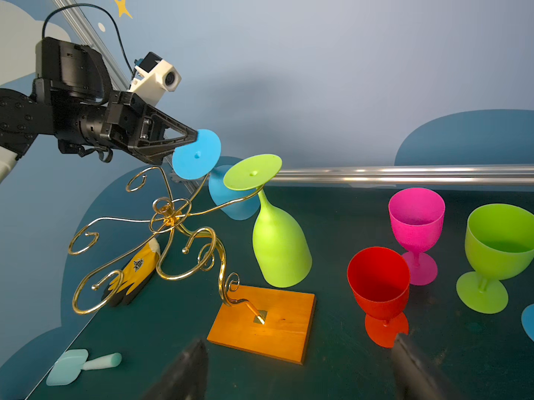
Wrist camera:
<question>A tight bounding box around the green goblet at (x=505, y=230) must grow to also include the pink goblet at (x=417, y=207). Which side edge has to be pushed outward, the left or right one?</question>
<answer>Left.</answer>
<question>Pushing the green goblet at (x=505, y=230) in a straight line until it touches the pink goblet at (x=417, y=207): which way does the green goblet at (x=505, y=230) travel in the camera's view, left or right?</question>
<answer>Left.</answer>
